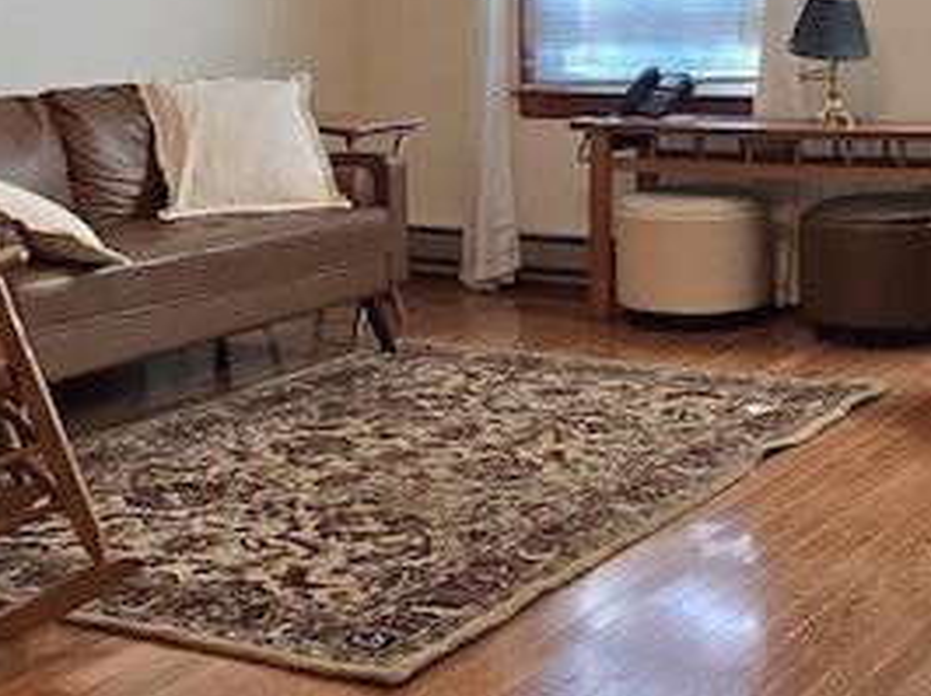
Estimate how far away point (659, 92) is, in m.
6.141
